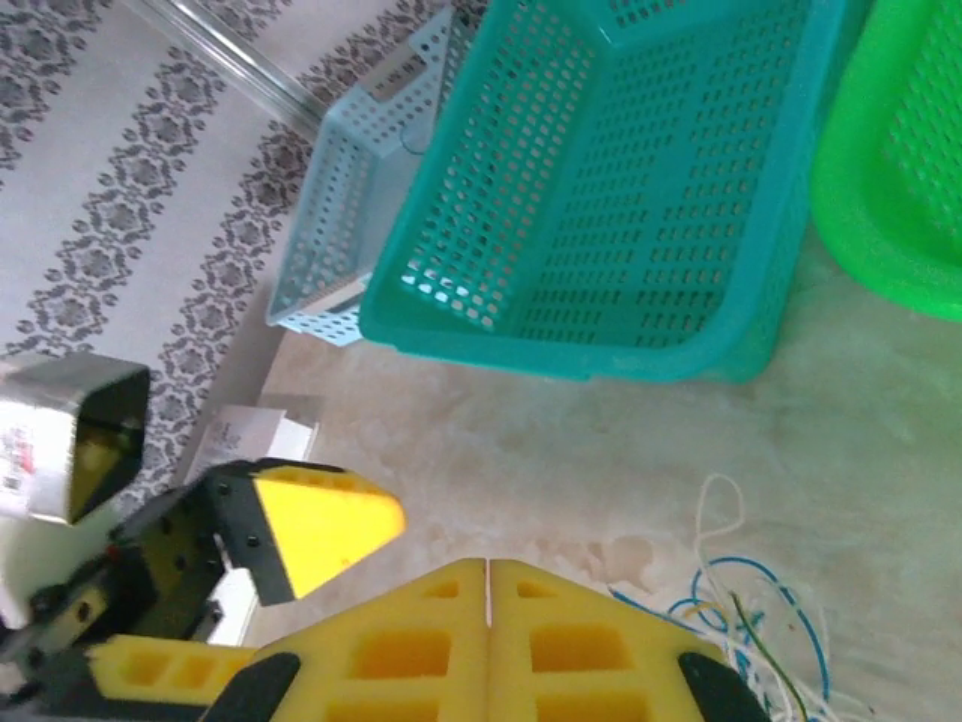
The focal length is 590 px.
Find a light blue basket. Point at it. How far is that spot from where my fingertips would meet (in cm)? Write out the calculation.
Where the fingertips would meet: pixel (485, 590), depth ~ 9.3 cm
Light blue basket: pixel (376, 131), depth ~ 68.7 cm
Forward = object depth - fingertip depth = 68.7 - 9.3 = 59.4 cm
Right of the fingertips ~ -12.3 cm
Down from the fingertips ~ -31.0 cm
Straight-line distance = sqrt(forward**2 + right**2 + down**2) = sqrt(59.4**2 + (-12.3)**2 + (-31.0)**2) = 68.1 cm
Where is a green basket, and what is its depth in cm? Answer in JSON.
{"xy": [887, 179], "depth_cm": 21.8}
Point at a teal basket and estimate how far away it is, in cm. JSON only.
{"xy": [603, 218], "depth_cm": 41.8}
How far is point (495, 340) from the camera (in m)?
0.29
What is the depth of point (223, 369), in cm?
73.6
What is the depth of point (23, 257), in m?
0.59
